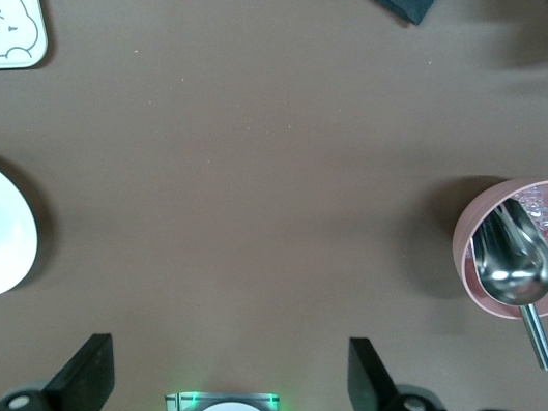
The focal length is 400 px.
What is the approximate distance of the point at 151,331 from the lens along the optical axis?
64.1 cm

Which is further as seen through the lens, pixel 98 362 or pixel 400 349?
pixel 400 349

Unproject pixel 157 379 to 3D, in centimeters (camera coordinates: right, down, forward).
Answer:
(-19.8, 29.7, 67.7)

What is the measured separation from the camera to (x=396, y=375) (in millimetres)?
700

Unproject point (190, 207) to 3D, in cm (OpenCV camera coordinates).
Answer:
(-12.0, 0.3, 56.8)

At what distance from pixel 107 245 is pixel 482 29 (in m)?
0.585

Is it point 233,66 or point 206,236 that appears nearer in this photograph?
point 233,66

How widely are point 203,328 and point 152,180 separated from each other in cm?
25.7

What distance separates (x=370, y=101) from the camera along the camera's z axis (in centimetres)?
52.9

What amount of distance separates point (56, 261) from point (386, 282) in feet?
1.655

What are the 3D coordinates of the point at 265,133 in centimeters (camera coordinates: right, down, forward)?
(-1.1, -9.7, 53.6)

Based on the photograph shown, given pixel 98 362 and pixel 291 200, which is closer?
pixel 98 362

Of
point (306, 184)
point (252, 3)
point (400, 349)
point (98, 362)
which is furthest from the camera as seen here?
point (400, 349)

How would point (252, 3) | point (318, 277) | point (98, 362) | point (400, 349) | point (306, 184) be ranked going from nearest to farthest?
point (98, 362), point (252, 3), point (306, 184), point (318, 277), point (400, 349)

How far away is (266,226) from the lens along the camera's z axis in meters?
0.586

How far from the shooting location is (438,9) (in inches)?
19.42

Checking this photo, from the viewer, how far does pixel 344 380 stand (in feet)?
2.289

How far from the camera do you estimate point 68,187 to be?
54.8 centimetres

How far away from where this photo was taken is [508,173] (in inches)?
22.68

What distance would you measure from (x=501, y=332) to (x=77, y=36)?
776 mm

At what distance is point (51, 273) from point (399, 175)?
53.5 centimetres

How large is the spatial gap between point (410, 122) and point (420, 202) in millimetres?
118

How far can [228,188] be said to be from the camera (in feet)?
1.843
